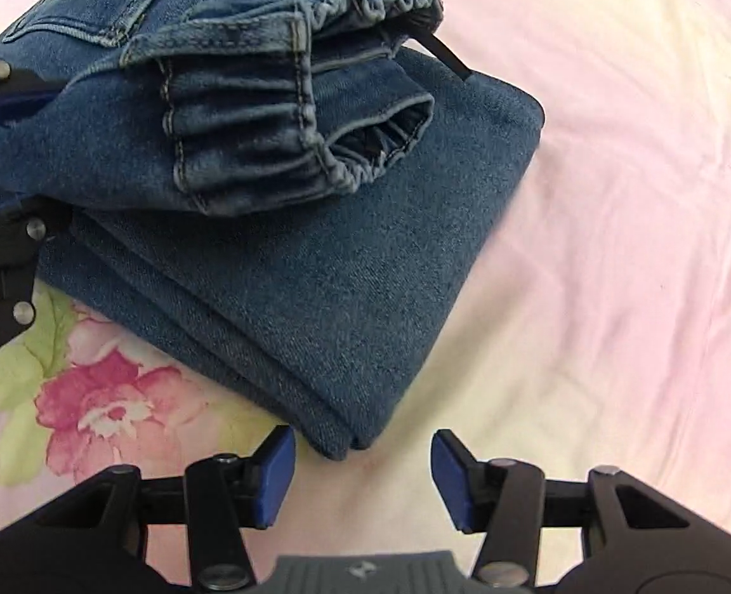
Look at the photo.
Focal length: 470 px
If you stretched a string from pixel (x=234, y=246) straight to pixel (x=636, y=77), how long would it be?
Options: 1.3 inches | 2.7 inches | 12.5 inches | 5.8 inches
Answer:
12.5 inches
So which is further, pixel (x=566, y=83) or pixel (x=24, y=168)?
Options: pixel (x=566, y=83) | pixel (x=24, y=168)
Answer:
pixel (x=566, y=83)
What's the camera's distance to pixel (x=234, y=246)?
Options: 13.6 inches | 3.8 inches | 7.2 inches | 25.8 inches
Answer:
7.2 inches
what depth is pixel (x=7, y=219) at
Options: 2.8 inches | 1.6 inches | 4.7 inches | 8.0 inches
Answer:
4.7 inches
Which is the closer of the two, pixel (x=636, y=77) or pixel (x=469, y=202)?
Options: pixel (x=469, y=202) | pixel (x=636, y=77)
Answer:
pixel (x=469, y=202)
